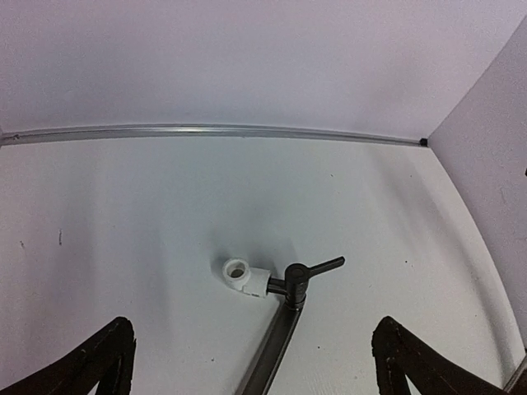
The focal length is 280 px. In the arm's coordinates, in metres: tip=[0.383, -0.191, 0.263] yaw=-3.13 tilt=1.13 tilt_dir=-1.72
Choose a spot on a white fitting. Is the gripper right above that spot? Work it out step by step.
White fitting: pixel (249, 280)
Where the gripper would land: (188, 361)
Offset right in the picture ≈ 0.063 m
Offset up in the picture ≈ 0.106 m
Picture right, in the arm's axes = (cos(yaw), sin(yaw)) = (cos(-3.13), sin(-3.13)) = (-1.000, -0.012)
Picture up, in the arm's axes = (-sin(yaw), cos(yaw)) = (0.012, -1.000)
Move = offset right × picture right + offset up × picture up = 0.063 × (-1.000, -0.012) + 0.106 × (0.012, -1.000) = (-0.062, -0.107) m
Goal = tip + move = (0.383, -0.191) + (-0.062, -0.107) = (0.321, -0.298) m
Distance to move = √((-0.062)² + (-0.107)²) = 0.124 m
Lined up (within 0.02 m)? 0.124 ≥ 0.02, so no
